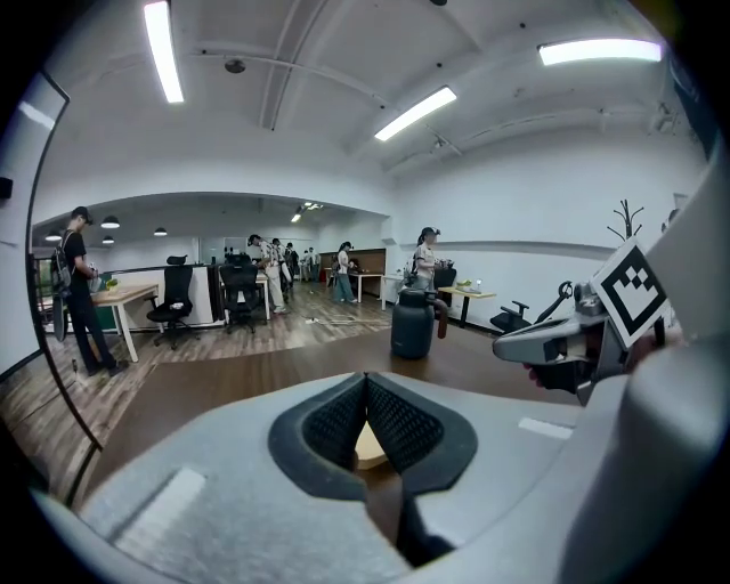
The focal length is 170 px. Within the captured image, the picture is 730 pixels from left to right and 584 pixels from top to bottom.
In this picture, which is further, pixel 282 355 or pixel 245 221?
pixel 245 221

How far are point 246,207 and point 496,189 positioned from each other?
603.1 centimetres

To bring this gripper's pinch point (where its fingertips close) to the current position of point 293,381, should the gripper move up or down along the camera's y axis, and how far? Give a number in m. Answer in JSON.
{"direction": "down", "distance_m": 0.179}

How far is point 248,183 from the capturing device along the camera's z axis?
212.2 cm

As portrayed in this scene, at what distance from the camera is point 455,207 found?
104.99 inches

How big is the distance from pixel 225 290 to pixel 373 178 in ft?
11.448

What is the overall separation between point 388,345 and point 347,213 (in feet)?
18.516

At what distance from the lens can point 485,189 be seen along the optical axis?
220.0cm

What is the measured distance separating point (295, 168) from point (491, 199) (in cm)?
324.8

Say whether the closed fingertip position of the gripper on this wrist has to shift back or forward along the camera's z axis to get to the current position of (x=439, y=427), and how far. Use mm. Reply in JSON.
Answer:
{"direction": "back", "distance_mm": 56}

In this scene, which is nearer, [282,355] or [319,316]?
[282,355]

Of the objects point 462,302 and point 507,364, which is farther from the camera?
point 462,302

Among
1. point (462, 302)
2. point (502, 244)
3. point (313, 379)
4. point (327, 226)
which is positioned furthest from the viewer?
point (327, 226)

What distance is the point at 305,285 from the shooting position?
18.527 feet

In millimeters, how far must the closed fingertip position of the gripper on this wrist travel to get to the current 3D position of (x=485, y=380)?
472

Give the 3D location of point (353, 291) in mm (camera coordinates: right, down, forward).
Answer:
(-282, 32, 4787)

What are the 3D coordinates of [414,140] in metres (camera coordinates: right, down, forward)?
(0.929, -2.702, 2.455)

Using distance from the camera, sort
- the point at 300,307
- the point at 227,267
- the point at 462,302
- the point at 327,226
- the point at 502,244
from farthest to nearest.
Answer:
the point at 327,226 > the point at 300,307 > the point at 462,302 > the point at 502,244 > the point at 227,267

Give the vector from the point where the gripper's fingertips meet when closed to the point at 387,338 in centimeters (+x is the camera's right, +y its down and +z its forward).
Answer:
(8.8, 13.8, 55.8)

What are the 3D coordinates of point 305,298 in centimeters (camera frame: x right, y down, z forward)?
(-157.0, 21.7, 452.1)

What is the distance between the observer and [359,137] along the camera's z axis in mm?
2596

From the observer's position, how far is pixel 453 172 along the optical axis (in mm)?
2567

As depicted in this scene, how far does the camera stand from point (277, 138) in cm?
215.9

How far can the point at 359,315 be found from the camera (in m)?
3.319

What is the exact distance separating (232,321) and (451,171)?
15.243 feet

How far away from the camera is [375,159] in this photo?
10.513 ft

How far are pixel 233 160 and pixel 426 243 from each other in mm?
3230
